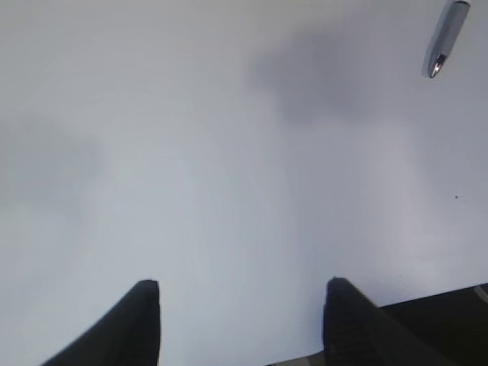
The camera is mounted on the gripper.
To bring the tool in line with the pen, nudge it right.
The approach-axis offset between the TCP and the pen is 23 cm.
